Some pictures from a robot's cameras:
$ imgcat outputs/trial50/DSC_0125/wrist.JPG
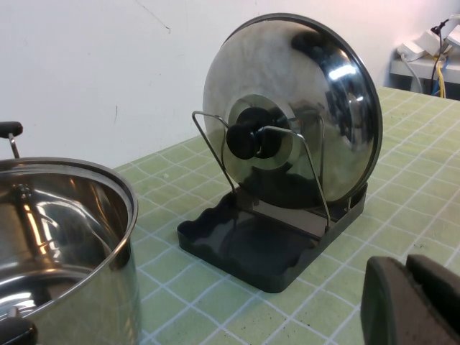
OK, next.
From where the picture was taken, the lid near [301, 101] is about 42.1 centimetres away.
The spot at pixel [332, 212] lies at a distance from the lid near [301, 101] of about 17.7 centimetres.
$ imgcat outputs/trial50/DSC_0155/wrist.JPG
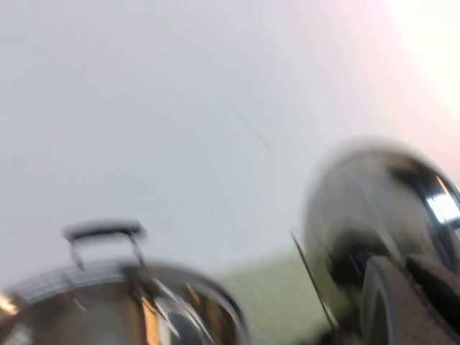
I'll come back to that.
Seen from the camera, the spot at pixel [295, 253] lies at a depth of 75.7 centimetres.
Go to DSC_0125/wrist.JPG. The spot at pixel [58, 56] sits 55.5 centimetres from the camera.
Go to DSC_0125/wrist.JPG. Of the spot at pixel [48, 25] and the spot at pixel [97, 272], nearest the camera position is the spot at pixel [97, 272].
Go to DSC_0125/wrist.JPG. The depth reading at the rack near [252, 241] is 51.1 centimetres.
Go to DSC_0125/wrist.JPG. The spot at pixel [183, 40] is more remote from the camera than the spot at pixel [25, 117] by 11.9 centimetres.
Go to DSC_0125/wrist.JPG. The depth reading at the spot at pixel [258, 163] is 48.8 centimetres.
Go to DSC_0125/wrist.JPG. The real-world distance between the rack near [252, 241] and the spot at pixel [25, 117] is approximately 32.7 centimetres.
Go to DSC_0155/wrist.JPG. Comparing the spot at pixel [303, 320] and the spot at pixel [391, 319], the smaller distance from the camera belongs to the spot at pixel [391, 319].
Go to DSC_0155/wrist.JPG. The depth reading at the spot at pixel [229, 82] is 62.5 centimetres.
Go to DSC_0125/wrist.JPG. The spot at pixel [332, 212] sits 54.0 centimetres from the camera.
